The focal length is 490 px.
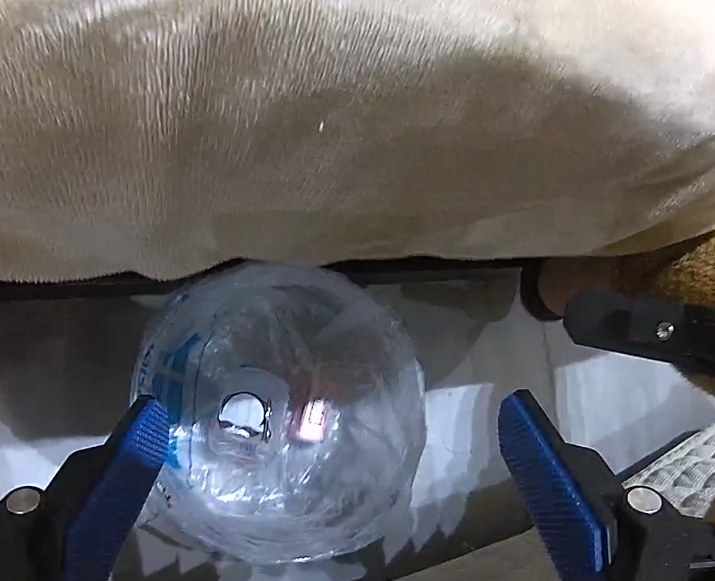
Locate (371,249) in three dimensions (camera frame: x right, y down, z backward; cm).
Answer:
(0.7, -1.9, -23.2)

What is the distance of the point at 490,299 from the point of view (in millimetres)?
633

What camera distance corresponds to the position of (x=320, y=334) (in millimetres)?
503

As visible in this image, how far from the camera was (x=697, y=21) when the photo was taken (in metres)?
0.148

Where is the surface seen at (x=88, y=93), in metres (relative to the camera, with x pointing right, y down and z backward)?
(-0.059, -0.043, -0.091)

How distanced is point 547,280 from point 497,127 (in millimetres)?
418

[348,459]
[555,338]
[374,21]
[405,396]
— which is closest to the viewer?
[374,21]

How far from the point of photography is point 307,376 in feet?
1.644

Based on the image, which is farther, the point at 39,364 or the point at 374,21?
the point at 39,364

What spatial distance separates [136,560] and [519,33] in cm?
53.7

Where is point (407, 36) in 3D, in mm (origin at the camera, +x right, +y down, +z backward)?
(13, -60, -106)

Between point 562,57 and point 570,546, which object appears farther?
point 562,57

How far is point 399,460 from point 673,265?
0.291 m

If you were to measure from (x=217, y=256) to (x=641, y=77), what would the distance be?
17.7cm

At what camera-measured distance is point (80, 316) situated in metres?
0.458

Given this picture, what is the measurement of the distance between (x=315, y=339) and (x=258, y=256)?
0.991ft

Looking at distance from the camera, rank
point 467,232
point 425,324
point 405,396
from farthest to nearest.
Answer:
1. point 425,324
2. point 405,396
3. point 467,232

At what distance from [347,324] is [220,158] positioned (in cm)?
33.9

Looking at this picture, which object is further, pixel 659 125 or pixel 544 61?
pixel 659 125

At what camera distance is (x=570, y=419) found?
25.20 inches

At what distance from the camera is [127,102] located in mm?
97

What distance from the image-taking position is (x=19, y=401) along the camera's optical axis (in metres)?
0.417

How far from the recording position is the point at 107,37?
0.082m
